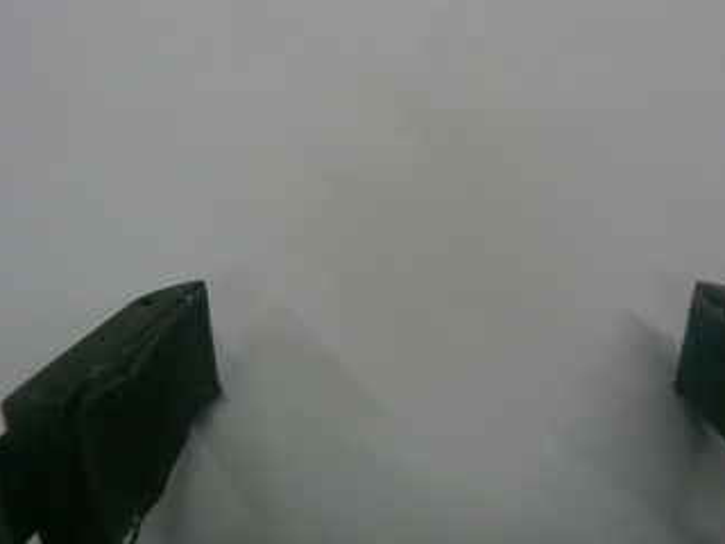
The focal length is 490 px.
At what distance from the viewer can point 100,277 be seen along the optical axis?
131 millimetres

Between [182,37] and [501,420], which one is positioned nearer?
[501,420]

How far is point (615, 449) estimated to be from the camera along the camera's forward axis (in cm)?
10.7

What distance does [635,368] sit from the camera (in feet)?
0.37

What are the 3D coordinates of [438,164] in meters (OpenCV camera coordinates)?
(0.022, -0.031, 0.139)

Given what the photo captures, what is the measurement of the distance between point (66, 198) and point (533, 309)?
12.8 cm

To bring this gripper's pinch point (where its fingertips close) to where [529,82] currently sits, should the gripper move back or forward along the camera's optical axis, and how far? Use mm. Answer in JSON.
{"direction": "forward", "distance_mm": 37}

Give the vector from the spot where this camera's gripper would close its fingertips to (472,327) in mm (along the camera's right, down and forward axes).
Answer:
(9, 7, 9)

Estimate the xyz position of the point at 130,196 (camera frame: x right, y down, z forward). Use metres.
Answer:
(-0.063, -0.021, 0.140)

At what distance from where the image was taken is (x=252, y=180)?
140 millimetres

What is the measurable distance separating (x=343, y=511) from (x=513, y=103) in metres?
0.12

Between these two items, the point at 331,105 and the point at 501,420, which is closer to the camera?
the point at 501,420

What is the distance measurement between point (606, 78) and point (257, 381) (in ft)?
0.44

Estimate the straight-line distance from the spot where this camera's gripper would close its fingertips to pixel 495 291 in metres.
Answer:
0.02

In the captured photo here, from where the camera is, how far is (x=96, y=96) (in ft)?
0.51

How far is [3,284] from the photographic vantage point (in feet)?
0.43

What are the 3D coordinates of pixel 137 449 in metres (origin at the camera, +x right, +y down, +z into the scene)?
(-0.031, 0.025, 0.072)

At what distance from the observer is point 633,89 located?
145 mm

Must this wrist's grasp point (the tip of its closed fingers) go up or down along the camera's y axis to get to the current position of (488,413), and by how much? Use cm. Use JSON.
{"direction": "down", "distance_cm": 2.6}

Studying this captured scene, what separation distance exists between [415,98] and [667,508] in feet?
0.41

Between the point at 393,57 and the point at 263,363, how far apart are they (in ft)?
0.33

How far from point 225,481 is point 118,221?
0.07 meters

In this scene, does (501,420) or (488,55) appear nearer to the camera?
(501,420)

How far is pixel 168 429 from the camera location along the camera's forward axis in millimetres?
79

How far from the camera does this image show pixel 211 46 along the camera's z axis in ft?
0.52
